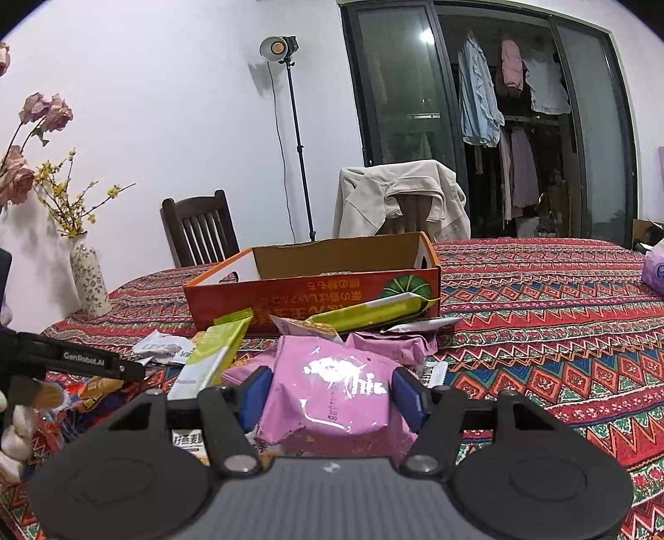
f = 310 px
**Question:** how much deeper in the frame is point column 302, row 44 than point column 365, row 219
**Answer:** ~0.30 m

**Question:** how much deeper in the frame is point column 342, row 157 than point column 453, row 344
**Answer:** ~1.55 m

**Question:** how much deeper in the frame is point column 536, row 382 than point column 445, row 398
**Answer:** ~0.13 m

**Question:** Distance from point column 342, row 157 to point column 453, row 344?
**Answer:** ~1.83 m

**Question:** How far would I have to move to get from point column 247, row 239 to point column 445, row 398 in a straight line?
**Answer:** ~1.54 m

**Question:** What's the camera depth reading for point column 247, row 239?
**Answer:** ~1.51 m

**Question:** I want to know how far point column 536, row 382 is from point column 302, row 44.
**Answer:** ~2.25 m

